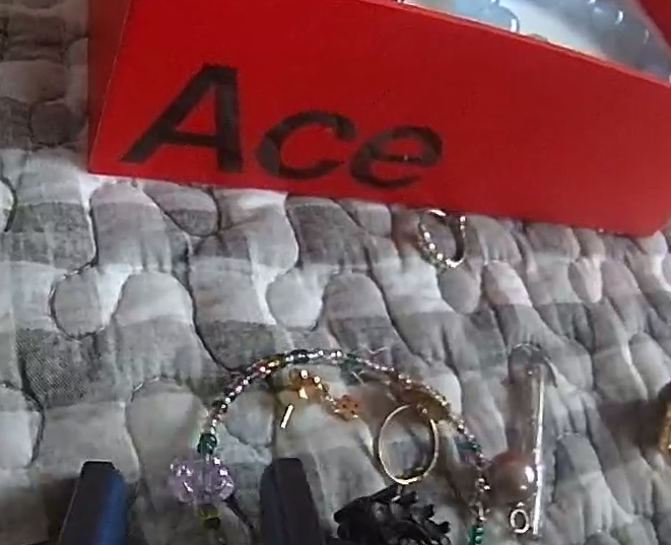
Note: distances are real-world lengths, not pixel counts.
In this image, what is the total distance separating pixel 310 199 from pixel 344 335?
0.123 feet

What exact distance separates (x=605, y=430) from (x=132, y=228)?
0.407ft

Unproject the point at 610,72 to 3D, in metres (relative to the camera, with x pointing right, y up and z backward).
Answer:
(0.065, 0.045, -0.161)

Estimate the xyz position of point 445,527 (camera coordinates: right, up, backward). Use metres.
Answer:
(0.021, -0.046, -0.130)

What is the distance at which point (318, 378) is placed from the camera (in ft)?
0.50

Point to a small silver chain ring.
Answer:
(443, 237)

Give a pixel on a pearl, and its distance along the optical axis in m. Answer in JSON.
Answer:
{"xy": [513, 478], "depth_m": 0.153}

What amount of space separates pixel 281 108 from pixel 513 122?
56mm

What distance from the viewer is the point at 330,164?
0.17 meters

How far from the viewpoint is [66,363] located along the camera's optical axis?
129mm

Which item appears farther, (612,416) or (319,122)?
(612,416)

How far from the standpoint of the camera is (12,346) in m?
0.13

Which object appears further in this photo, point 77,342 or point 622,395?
point 622,395

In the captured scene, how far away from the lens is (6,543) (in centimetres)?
10.6

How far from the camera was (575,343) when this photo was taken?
0.628 feet

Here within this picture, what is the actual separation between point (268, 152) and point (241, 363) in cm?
4.8

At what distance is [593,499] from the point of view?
165 millimetres

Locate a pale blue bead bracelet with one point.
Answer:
(575, 1)

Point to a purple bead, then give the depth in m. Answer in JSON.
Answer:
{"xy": [199, 477], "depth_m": 0.128}

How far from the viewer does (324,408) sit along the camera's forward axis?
148 mm
